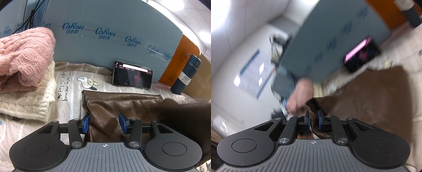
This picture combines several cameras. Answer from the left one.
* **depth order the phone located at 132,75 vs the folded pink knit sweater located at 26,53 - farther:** The phone.
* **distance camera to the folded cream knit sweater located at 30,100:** 128 mm.
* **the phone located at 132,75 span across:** 74 mm.
